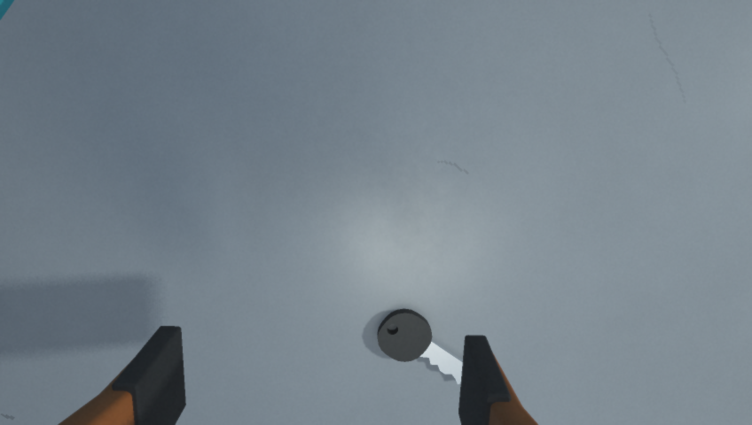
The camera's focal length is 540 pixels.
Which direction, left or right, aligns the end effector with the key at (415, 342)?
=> right
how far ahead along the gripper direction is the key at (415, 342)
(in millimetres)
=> ~55 millimetres
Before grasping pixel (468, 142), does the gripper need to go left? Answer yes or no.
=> no
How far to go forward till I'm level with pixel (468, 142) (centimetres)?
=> ~5.7 centimetres
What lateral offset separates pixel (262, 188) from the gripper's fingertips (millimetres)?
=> 24 millimetres left
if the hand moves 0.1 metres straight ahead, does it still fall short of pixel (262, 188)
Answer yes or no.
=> no
